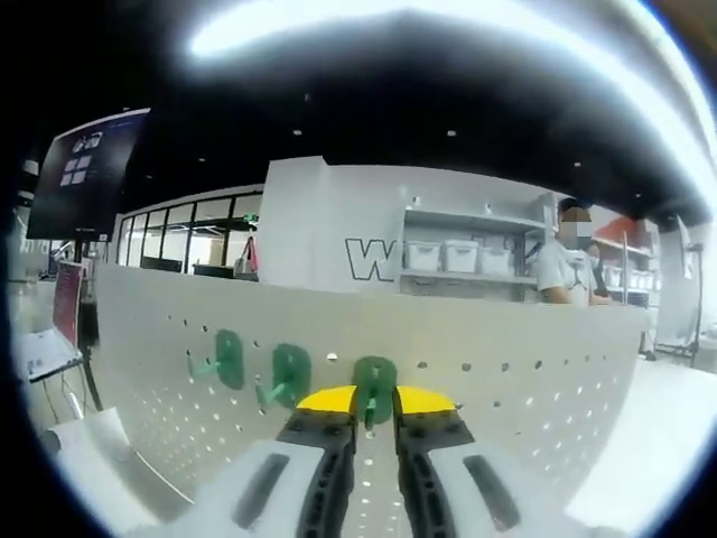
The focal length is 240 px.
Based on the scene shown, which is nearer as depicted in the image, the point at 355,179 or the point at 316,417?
the point at 316,417

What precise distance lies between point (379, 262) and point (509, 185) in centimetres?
196.6

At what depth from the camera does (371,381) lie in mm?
125

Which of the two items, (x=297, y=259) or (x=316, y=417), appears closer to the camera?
(x=316, y=417)

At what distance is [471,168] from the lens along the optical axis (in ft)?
8.391

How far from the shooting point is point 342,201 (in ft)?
8.862

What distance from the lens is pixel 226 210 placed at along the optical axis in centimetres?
343.4

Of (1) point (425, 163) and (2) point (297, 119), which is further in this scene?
(1) point (425, 163)

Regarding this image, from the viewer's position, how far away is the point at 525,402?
0.114 m

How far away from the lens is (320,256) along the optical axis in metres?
2.673

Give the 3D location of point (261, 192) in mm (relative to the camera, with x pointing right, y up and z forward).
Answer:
(-1768, 1317, 3330)

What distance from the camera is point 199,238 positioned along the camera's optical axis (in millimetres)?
3507

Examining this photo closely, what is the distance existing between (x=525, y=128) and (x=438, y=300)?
261.8 cm

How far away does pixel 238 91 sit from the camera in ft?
4.739

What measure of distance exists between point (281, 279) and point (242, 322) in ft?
8.613

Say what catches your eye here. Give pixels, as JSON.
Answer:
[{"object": "dark monitor", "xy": [84, 168]}, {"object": "white shirt", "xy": [566, 275]}]

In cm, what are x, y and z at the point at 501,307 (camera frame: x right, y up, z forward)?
(7.3, -1.9, 11.9)

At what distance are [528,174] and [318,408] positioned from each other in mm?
3376
